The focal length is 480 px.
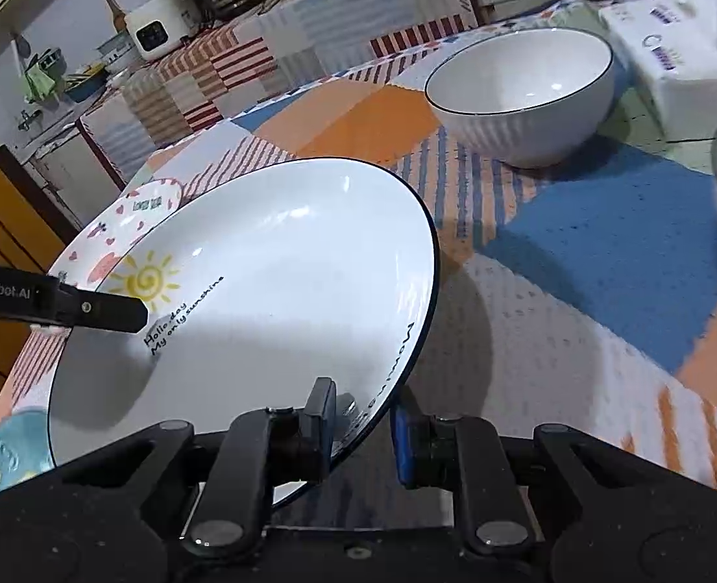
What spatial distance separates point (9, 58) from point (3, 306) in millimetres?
2409

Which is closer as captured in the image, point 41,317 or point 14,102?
point 41,317

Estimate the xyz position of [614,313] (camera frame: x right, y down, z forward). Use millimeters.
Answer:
(116, 10, 199)

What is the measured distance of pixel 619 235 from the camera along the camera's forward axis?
0.736 ft

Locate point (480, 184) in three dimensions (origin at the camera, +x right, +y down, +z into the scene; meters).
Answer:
(0.078, -0.069, 0.299)

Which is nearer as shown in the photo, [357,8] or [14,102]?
[357,8]

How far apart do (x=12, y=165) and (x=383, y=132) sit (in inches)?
23.57

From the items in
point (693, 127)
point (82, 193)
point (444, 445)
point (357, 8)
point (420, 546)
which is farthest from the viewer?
point (82, 193)

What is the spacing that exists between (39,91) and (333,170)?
2225 mm

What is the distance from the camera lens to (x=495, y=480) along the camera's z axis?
0.235ft

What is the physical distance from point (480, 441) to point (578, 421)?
0.369 ft

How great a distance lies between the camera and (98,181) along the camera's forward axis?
1.65m

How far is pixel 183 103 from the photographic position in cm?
137.4

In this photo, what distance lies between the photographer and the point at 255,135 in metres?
0.52

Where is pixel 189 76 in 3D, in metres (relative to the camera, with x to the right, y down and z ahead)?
(-0.512, -0.646, 1.302)

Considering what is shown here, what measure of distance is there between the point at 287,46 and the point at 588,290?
1231 mm

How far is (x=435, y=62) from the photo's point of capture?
18.30 inches

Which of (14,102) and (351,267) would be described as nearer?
(351,267)

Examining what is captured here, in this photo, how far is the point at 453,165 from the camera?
0.33m

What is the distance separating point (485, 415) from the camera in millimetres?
197

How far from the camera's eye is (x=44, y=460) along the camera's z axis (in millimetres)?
282

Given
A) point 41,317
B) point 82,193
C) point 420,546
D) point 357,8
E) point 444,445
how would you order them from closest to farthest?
point 420,546 → point 444,445 → point 41,317 → point 357,8 → point 82,193

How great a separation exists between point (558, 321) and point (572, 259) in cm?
3.9
